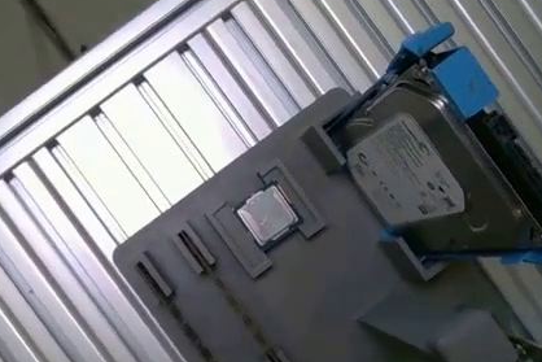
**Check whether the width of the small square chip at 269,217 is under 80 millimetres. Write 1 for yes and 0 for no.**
1

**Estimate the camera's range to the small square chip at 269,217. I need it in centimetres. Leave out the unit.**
35.4

